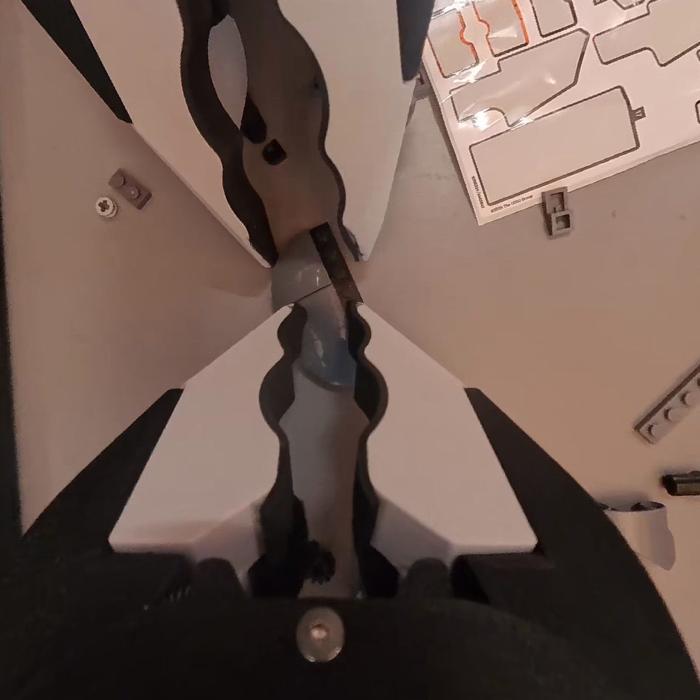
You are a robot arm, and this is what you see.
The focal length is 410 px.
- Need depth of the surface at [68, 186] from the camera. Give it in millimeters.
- 165 mm
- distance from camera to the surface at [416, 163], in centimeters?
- 16.2 cm
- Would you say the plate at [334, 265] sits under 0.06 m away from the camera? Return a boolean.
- false
